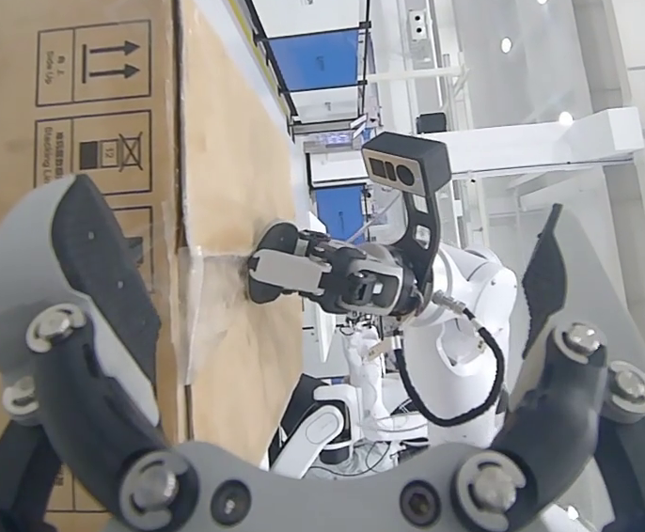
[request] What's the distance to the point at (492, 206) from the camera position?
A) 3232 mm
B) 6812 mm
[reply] B)
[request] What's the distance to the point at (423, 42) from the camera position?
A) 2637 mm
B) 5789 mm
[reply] B)
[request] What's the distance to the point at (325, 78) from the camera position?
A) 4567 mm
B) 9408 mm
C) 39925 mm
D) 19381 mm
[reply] A)
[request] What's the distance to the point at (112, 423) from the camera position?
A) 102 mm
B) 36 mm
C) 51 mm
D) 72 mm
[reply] D)
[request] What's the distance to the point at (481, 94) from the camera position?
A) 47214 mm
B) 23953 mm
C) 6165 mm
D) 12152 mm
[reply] C)
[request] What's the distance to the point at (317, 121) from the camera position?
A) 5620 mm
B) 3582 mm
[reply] A)
